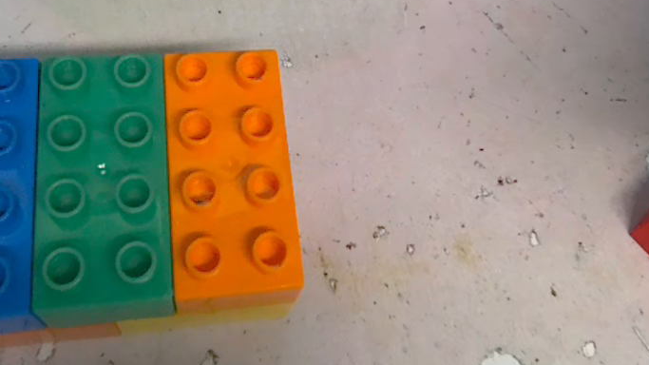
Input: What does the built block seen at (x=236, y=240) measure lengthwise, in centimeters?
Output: Roughly 6.4cm.
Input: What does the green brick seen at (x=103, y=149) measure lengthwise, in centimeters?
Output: Roughly 6.5cm.
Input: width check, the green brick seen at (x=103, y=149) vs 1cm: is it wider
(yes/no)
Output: Yes.
